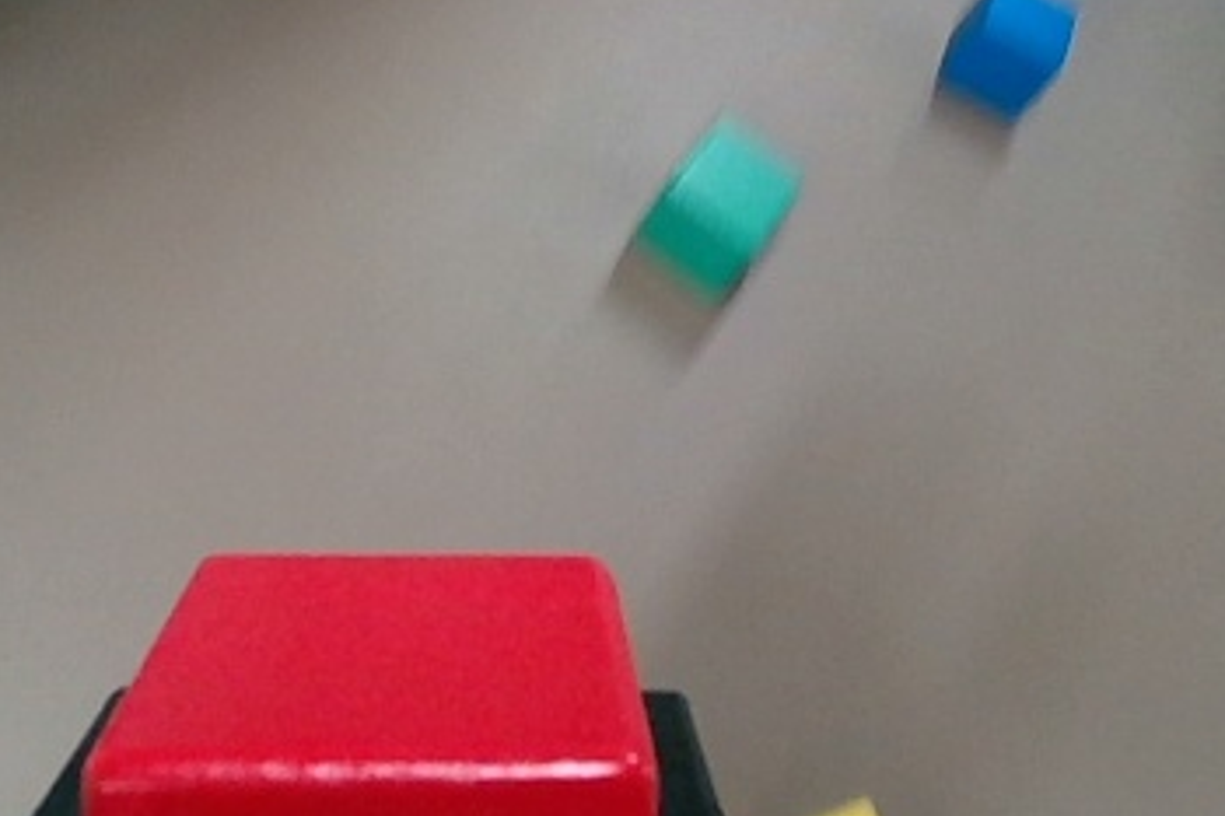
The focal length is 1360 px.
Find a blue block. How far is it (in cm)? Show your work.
Position in the image: (1009, 43)
Edges: (964, 20), (1058, 67)
Span in pixels = √((1058 - 964)² + (67 - 20)²) = 105 px
Real span ≈ 5.4 cm
Depth = focal length × real span / span in pixels = 1360 × 5.4 / 105 = 69.9 cm
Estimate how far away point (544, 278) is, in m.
0.608
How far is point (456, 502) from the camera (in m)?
0.539
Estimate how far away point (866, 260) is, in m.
0.669
